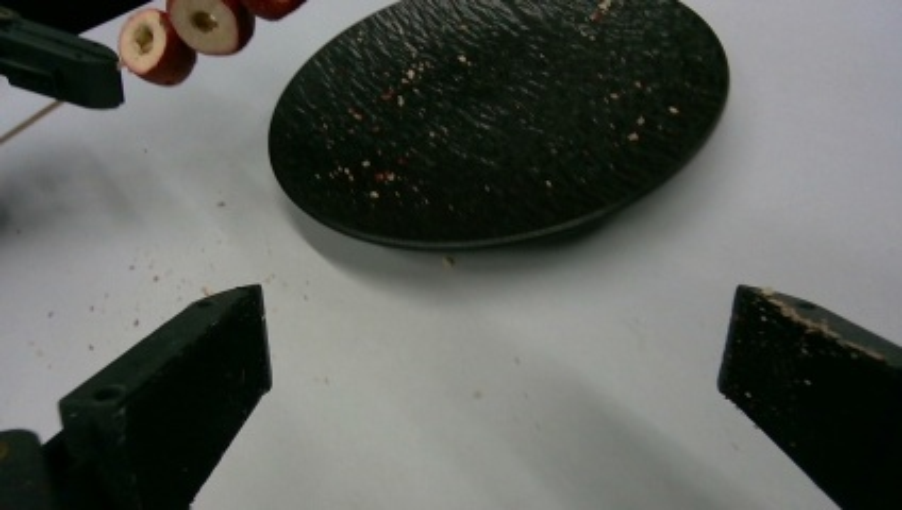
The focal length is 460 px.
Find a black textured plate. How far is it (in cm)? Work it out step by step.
Position in the image: (483, 120)
Endpoints: (273, 124), (713, 124)
Size in pixels = 713 - 273 = 440 px
True size ≈ 19.2 cm
Depth = focal length * true size / size in pixels = 460 * 19.2 / 440 = 20.1 cm
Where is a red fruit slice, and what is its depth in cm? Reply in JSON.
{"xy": [158, 58], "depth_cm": 18.4}
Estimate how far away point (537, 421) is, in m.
0.139
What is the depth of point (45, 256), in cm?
23.5
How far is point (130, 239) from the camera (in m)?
0.229
